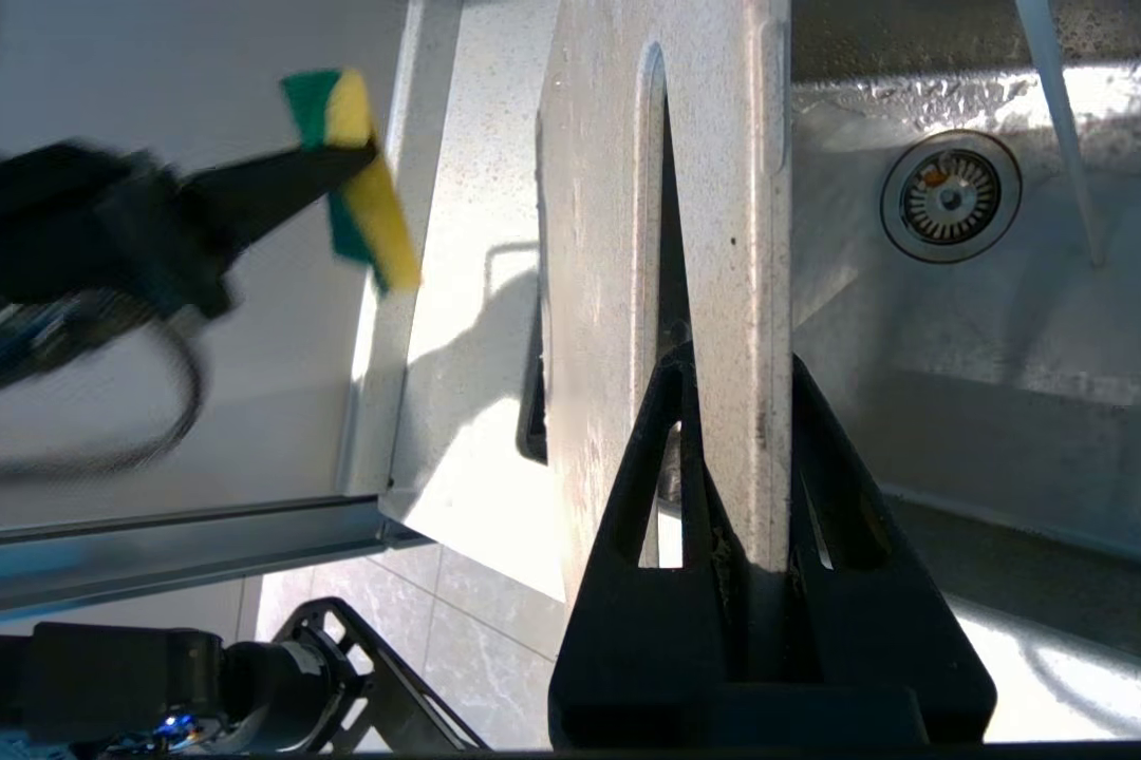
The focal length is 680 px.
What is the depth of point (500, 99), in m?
0.60
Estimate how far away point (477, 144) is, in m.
0.62
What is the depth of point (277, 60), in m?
0.55
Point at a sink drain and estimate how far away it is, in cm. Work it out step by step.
Location: (953, 186)
Edges: (882, 196), (1018, 196)
Apparent size = 1018 - 882 = 136 px
Real size: about 11.1 cm
Distance = focal length * real size / apparent size = 680 * 11.1 / 136 = 55.5 cm
